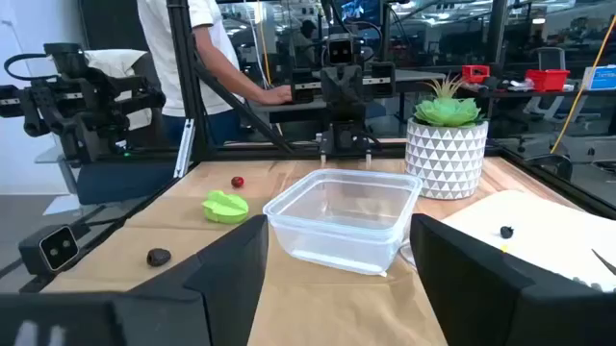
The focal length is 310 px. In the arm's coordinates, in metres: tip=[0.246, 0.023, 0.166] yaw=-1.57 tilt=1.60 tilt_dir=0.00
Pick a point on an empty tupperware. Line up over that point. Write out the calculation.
Empty tupperware: at (343, 216)
Going straight down, the gripper lands: below the image
Gap right in the image ≈ 0.029 m
Gap up in the image ≈ 0.345 m
Image right, in the arm's axes = (cos(yaw), sin(yaw)) = (cos(-1.57), sin(-1.57)) = (0.001, -1.000)
Image up, in the arm's axes = (-sin(yaw), cos(yaw)) = (1.000, 0.001)
Move = gap right * image right + gap up * image up = 0.029 * (0.001, -1.000) + 0.345 * (1.000, 0.001) = (0.345, -0.029) m
Goal = tip + move = (0.246, 0.023) + (0.345, -0.029) = (0.591, -0.006) m
Length of the move = sqrt(0.345^2 + (-0.029)^2) = 0.346 m
Lined up before moving (within 0.02 m)? 0.346 >= 0.02, so no
